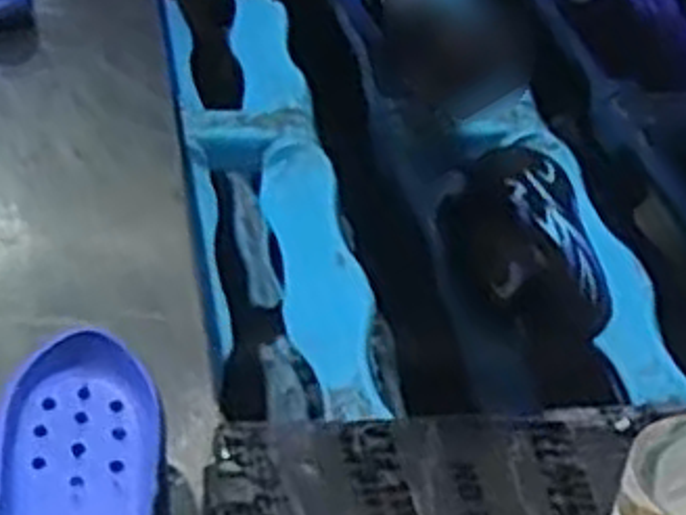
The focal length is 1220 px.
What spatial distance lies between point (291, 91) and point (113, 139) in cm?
21.2

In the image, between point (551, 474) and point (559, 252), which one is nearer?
point (551, 474)

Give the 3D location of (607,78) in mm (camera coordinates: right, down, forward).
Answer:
(225, -151, 1052)

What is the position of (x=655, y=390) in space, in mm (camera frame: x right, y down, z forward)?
(188, 80, 732)

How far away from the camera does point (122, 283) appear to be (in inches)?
26.65

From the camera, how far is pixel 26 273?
2.255 feet

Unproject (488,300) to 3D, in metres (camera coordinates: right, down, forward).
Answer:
(0.093, 0.028, 0.778)

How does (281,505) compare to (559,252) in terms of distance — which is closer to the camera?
(281,505)

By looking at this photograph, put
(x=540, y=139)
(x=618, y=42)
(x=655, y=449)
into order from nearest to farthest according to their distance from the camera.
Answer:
(x=655, y=449) → (x=540, y=139) → (x=618, y=42)

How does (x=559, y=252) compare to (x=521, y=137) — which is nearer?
(x=559, y=252)

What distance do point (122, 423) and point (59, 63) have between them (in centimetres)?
46.9

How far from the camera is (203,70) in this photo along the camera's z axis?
3.676 ft

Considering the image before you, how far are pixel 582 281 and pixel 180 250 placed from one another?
0.266 meters

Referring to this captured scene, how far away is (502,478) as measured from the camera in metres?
0.582

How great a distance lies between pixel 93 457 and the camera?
0.504m

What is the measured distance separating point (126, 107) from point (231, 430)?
1.118 ft

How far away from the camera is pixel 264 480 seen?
0.563m

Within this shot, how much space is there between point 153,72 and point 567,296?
1.152 feet

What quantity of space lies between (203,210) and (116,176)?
11.3 cm

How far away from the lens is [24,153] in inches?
31.85

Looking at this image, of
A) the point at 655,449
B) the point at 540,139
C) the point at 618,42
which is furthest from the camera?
the point at 618,42

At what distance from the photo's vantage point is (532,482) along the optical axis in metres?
0.582

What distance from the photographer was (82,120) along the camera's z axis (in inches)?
33.38
